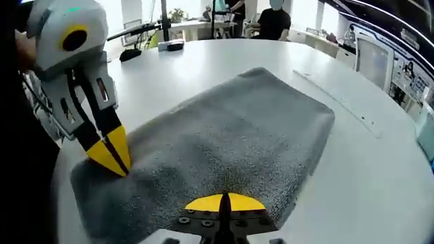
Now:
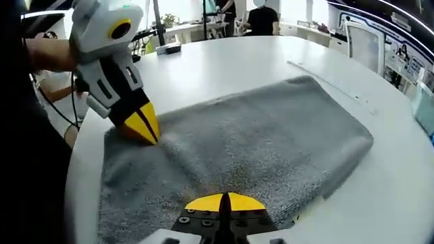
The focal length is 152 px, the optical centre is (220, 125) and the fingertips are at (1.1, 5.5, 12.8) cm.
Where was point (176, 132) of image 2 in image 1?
[166, 135]
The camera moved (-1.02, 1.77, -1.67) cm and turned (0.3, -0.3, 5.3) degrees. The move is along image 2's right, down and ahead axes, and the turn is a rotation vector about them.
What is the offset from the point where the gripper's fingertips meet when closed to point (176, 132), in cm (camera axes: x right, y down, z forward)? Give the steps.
Match in image 1: (166, 135)
Lens distortion: too large to triangulate
Estimated depth ≈ 17.7 cm
Right of the camera ≈ -5.3 cm
Down from the camera ≈ 0.8 cm
Offset = (right, down, depth) - fingertips = (-5.3, 0.8, 17.7) - (1.1, 5.5, 12.8) = (-6.4, -4.7, 4.9) cm
Would the fingertips close on that exact spot? no
